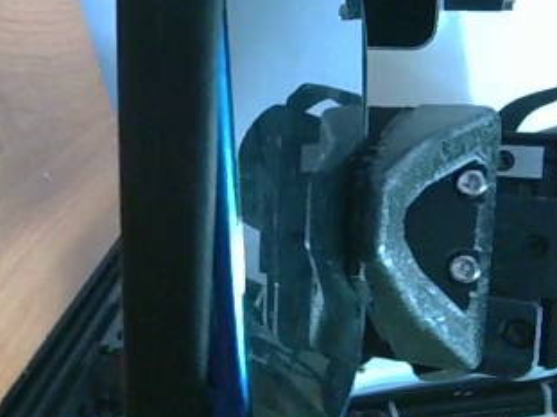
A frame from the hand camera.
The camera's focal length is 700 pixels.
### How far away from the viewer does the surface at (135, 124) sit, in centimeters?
around 7.1 cm

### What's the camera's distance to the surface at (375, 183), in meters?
around 0.127 m

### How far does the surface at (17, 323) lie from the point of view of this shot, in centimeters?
around 42.5 cm

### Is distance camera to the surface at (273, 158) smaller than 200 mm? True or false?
true

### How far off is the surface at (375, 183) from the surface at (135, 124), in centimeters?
around 6.5 cm

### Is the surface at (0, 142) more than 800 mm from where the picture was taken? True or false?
false

